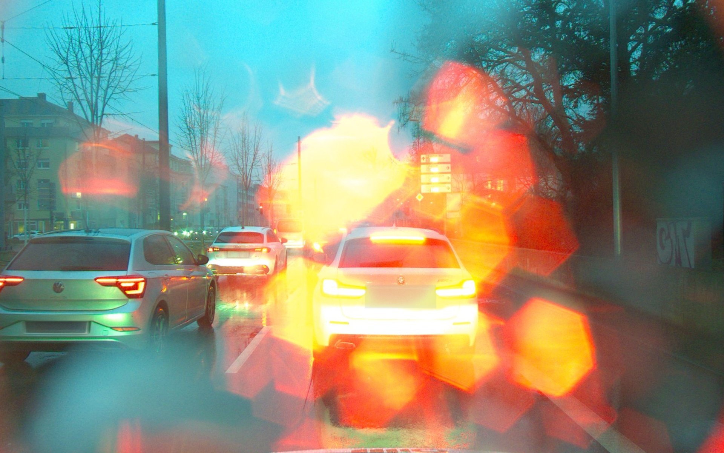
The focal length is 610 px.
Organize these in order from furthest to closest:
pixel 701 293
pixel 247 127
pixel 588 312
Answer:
pixel 247 127, pixel 588 312, pixel 701 293

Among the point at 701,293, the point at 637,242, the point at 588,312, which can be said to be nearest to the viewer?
the point at 701,293

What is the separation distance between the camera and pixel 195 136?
77.9 feet

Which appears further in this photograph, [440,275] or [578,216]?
[578,216]

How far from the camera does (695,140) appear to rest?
9.01 metres

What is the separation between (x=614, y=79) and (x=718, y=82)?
6.00 m

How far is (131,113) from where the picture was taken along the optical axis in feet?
46.2

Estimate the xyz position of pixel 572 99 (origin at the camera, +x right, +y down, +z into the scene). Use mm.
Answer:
(4986, -2849, 14828)

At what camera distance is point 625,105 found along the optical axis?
14679mm

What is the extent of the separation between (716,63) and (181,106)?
19857mm

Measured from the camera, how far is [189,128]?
78.7 ft

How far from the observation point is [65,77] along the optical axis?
13795mm

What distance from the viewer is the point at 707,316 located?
8.17 metres

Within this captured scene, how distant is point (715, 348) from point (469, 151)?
2826 cm

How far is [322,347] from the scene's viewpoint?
6027mm

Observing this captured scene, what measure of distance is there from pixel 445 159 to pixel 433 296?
1192 inches

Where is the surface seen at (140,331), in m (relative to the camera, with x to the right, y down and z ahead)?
(-2.29, 1.05, 6.15)

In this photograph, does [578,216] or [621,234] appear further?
[578,216]

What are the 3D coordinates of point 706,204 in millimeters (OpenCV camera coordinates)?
(7289, -375, 13118)

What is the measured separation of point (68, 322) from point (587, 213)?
44.9 feet

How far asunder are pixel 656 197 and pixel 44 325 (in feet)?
40.1

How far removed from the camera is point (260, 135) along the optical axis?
34.2 metres
